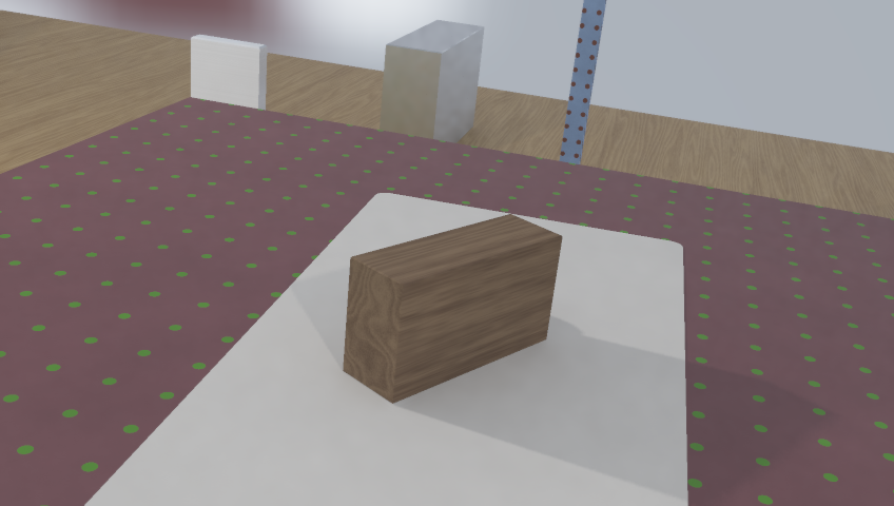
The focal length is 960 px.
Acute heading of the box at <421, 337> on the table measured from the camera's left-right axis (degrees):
45°
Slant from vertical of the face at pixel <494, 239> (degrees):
90°
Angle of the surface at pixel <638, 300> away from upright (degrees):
90°
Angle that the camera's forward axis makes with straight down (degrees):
67°
